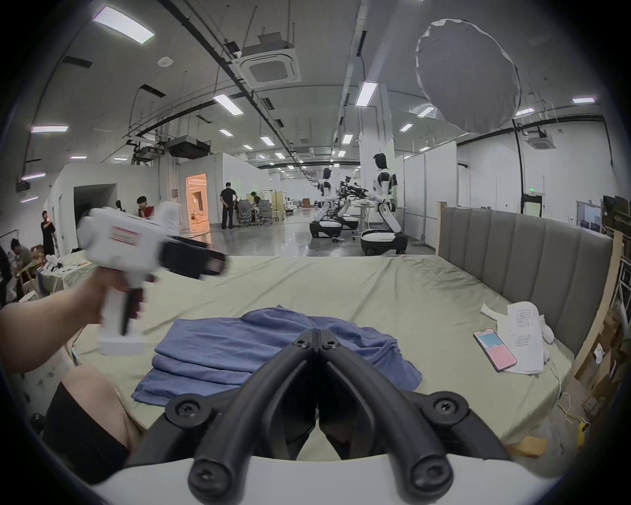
Please report the distance between the lens and the surface at x=151, y=247. Use mm. Digits only. 179
How much depth separates the surface at x=443, y=264 from the surface at x=198, y=223? Use mm. Digits only. 6375
Which of the surface at x=420, y=324 and the surface at x=449, y=243 is the camera farther from? surface at x=449, y=243
Tell me the distance between the camera and the surface at x=245, y=217. Use mm. Digits only. 6938
Taking depth into account, what's the distance between the surface at x=198, y=223 and the surface at x=420, y=324? Use mm. Digits only. 8983
